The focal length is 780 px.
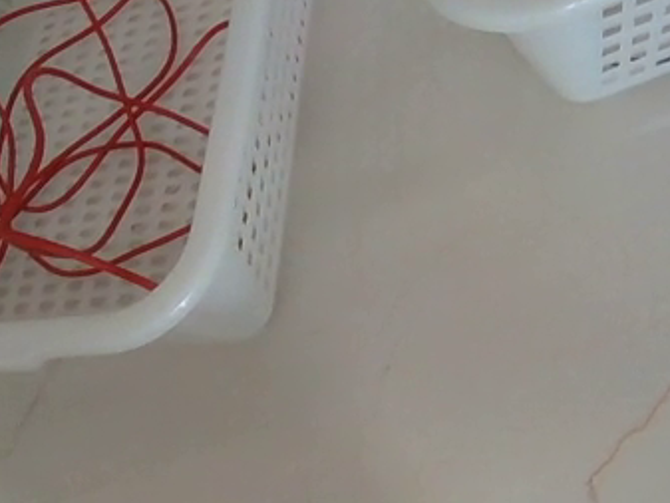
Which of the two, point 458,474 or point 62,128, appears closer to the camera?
point 458,474

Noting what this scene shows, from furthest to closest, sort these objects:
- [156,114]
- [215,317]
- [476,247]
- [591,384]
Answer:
[156,114] > [476,247] > [215,317] > [591,384]

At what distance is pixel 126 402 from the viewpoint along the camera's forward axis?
1.173 feet

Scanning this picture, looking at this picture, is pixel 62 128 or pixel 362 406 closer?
pixel 362 406

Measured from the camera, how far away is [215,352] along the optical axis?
1.146 feet

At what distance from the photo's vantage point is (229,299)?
11.54 inches

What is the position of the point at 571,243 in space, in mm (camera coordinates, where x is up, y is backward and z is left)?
(3, -303, -93)

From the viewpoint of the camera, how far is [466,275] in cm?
31.6

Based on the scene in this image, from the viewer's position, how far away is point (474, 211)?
12.86 inches

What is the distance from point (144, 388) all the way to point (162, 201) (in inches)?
3.62

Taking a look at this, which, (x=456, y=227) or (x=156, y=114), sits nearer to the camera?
(x=456, y=227)

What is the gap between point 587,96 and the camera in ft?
1.033

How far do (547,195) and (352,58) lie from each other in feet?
0.414

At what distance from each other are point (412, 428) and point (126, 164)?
0.209m

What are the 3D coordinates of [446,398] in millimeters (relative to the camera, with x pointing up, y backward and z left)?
(-57, -297, -43)

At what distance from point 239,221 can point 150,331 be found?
5.9 cm

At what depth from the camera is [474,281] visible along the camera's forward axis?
0.313 metres

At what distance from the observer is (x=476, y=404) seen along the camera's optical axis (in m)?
0.291

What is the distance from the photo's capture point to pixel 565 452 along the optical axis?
270 mm

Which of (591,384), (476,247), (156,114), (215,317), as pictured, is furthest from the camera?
(156,114)

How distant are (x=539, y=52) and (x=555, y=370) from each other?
11.4 centimetres

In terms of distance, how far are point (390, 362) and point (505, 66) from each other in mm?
142

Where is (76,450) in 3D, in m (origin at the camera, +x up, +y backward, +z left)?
(-0.091, -0.357, 0.117)
